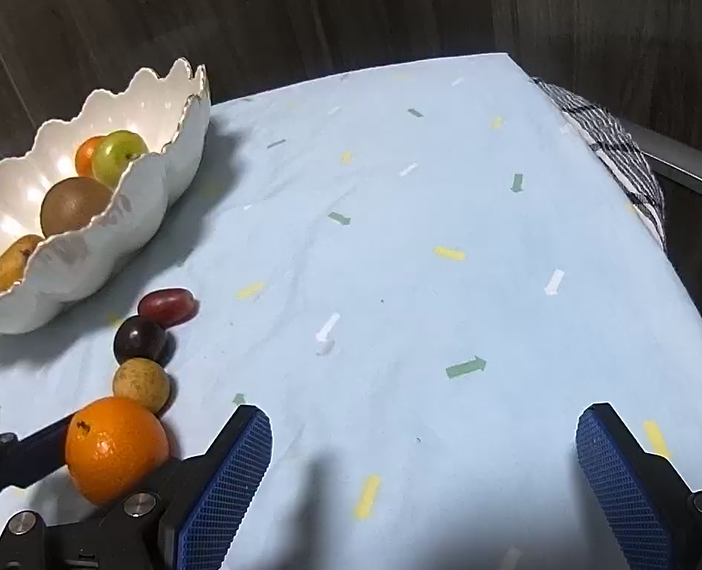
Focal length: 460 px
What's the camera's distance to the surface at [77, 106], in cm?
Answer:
Around 50.2 centimetres.
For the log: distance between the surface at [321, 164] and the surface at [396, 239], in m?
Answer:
Around 0.095 metres.
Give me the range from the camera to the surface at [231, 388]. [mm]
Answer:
Around 186 millimetres.
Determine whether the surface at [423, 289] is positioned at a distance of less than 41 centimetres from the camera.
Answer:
Yes.
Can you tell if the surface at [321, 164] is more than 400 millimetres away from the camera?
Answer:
No.
